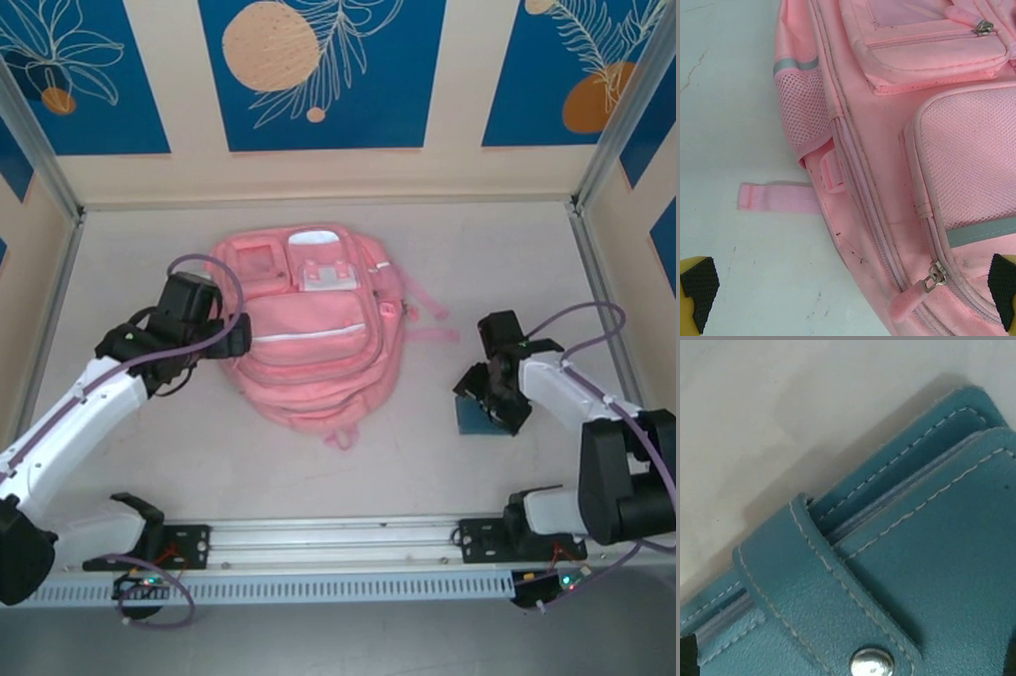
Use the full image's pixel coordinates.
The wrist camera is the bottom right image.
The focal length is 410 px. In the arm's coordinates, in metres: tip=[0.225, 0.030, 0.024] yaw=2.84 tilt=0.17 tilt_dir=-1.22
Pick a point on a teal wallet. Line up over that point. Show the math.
Teal wallet: at (932, 577)
Where the gripper would land: (852, 660)
Gap right in the picture ≈ 0.017 m
Gap up in the picture ≈ 0.022 m
Picture right, in the arm's axes = (cos(yaw), sin(yaw)) = (cos(2.84), sin(2.84)) = (-0.955, 0.297)
Picture up, in the arm's axes = (-sin(yaw), cos(yaw)) = (-0.297, -0.955)
Move = gap right × picture right + gap up × picture up = 0.017 × (-0.955, 0.297) + 0.022 × (-0.297, -0.955) = (-0.023, -0.016) m
Goal = tip + move = (0.225, 0.030) + (-0.023, -0.016) = (0.202, 0.014) m
Length of the move = √((-0.023)² + (-0.016)²) = 0.028 m
Lined up before moving (within 0.02 m)? 0.028 ≥ 0.02, so no
